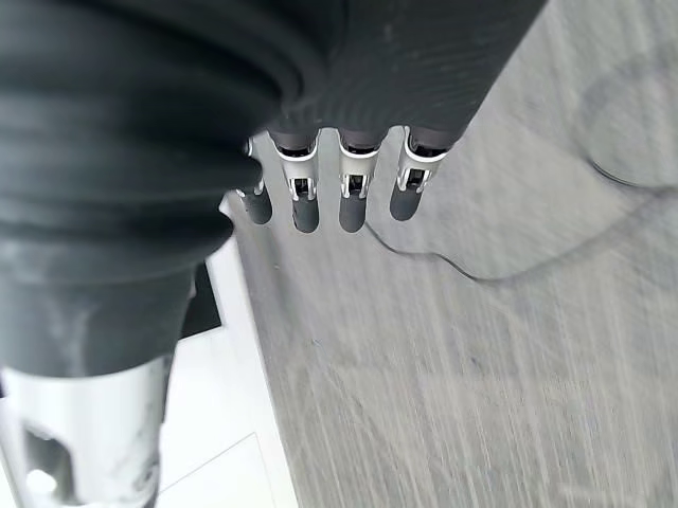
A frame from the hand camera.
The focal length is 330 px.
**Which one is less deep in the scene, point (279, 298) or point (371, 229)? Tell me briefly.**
Pretty sure it's point (371, 229).

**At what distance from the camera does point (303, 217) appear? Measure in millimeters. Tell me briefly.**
Close to 171 mm.

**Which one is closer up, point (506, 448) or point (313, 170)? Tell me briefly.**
Looks like point (313, 170).

